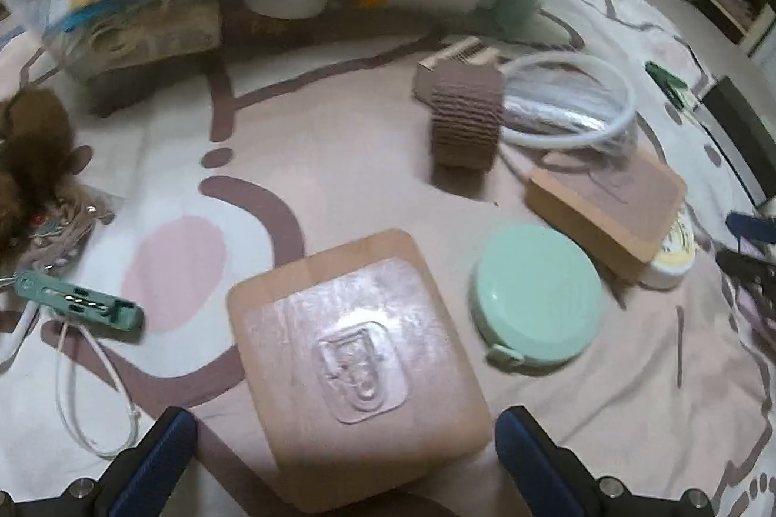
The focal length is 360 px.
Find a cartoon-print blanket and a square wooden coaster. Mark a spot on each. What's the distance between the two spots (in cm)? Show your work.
Cartoon-print blanket: pixel (249, 166), depth ≈ 13.7 cm
Square wooden coaster: pixel (363, 386), depth ≈ 9.9 cm
Offset across the image ≈ 9.1 cm
Depth offset = 13.7 - 9.9 = 3.8 cm
Distance = √(offset across the image² + depth offset²) = √(9.1² + 3.8²) = 9.9 cm
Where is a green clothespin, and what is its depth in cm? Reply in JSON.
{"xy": [69, 299], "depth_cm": 10.1}
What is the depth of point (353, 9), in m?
0.15
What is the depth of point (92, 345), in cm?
11.4
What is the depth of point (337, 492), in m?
0.09
